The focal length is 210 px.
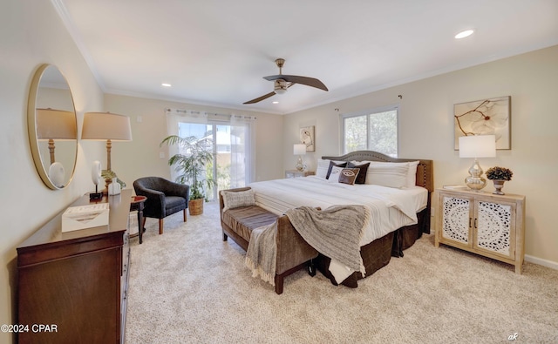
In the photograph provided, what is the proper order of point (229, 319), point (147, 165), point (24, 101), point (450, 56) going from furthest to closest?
point (147, 165), point (450, 56), point (229, 319), point (24, 101)

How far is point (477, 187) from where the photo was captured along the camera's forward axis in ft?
8.30

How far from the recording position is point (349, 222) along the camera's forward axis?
6.43 ft

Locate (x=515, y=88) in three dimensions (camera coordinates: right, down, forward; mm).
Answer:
(2781, -983, 2469)

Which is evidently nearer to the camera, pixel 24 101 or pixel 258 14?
pixel 24 101

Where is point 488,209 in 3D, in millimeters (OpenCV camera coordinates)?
(2364, 423, 2369)

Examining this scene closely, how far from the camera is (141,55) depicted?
2.60 metres

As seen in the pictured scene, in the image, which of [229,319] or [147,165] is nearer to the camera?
[229,319]

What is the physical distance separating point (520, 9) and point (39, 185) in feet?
12.7

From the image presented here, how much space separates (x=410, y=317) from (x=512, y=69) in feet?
9.98

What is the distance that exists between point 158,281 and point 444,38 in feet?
12.7

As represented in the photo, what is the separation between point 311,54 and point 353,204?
1865mm

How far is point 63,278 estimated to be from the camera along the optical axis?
1.06 meters

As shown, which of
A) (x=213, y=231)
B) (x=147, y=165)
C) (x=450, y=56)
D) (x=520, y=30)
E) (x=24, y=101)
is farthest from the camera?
(x=147, y=165)

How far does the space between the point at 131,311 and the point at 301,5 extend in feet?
9.41

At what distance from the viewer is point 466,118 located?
111 inches

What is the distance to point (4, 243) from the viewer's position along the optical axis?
96 cm

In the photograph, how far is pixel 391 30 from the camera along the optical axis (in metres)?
2.09

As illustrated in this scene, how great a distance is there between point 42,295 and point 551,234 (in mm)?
4368

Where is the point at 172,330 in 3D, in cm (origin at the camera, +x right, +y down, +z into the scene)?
(-78, 116, 154)

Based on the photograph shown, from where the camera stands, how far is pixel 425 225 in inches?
128

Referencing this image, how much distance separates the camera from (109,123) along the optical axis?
2.16 m

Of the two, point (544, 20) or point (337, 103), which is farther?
point (337, 103)
